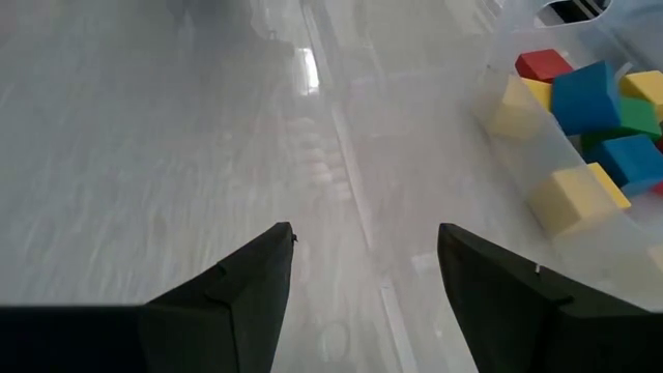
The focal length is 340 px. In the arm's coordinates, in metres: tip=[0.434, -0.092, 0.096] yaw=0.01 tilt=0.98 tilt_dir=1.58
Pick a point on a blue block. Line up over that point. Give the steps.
Blue block: pixel (585, 92)
Spot straight below the gripper: (348, 316)
Gap right in the picture ≈ 0.147 m
Gap up in the picture ≈ 0.118 m
Picture right, in the arm's axes = (cos(yaw), sin(yaw)) = (cos(0.01), sin(0.01)) = (1.000, 0.010)
Picture up, in the arm's axes = (-sin(yaw), cos(yaw)) = (-0.010, 1.000)
Move = gap right × picture right + gap up × picture up = 0.147 × (1.000, 0.010) + 0.118 × (-0.010, 1.000) = (0.146, 0.119) m
Target = tip + move = (0.434, -0.092) + (0.146, 0.119) = (0.580, 0.027) m
Length of the move = √(0.146² + 0.119²) = 0.188 m
Lined up to begin with (within 0.02 m)? 0.188 ≥ 0.02, so no
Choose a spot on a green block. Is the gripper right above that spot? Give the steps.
Green block: pixel (638, 119)
Spot straight below the gripper: (348, 316)
Gap right in the picture ≈ 0.186 m
Gap up in the picture ≈ 0.109 m
Picture right, in the arm's axes = (cos(yaw), sin(yaw)) = (cos(0.01), sin(0.01)) = (1.000, 0.010)
Picture up, in the arm's axes = (-sin(yaw), cos(yaw)) = (-0.010, 1.000)
Move = gap right × picture right + gap up × picture up = 0.186 × (1.000, 0.010) + 0.109 × (-0.010, 1.000) = (0.185, 0.111) m
Target = tip + move = (0.434, -0.092) + (0.185, 0.111) = (0.619, 0.019) m
Length of the move = √(0.185² + 0.111²) = 0.216 m
Lined up (within 0.02 m)? 0.216 ≥ 0.02, so no
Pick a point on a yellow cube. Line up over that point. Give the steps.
Yellow cube: pixel (570, 203)
Spot straight below the gripper: (348, 316)
Gap right in the picture ≈ 0.122 m
Gap up in the picture ≈ 0.050 m
Picture right, in the arm's axes = (cos(yaw), sin(yaw)) = (cos(0.01), sin(0.01)) = (1.000, 0.010)
Picture up, in the arm's axes = (-sin(yaw), cos(yaw)) = (-0.010, 1.000)
Move = gap right × picture right + gap up × picture up = 0.122 × (1.000, 0.010) + 0.050 × (-0.010, 1.000) = (0.121, 0.051) m
Target = tip + move = (0.434, -0.092) + (0.121, 0.051) = (0.555, -0.041) m
Length of the move = √(0.121² + 0.051²) = 0.131 m
Lined up to begin with (within 0.02 m)? 0.131 ≥ 0.02, so no
